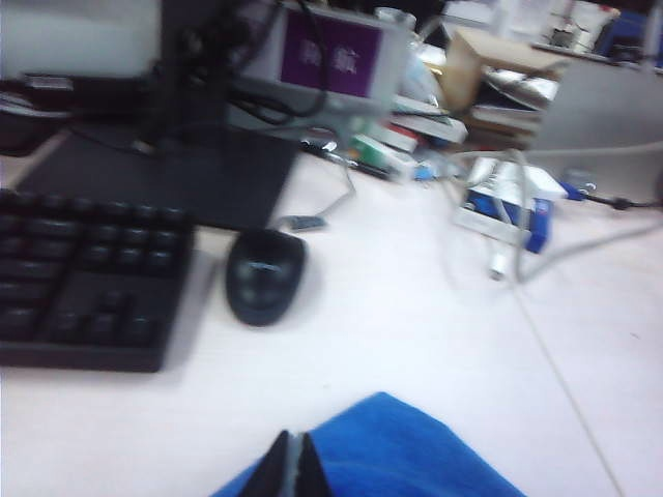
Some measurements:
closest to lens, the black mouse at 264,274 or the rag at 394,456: rag
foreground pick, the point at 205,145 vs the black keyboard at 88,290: black keyboard at 88,290
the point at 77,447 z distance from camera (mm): 246
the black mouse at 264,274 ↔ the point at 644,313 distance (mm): 361
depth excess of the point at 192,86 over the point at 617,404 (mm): 159
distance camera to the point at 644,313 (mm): 446
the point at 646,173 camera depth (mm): 668
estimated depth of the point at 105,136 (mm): 513
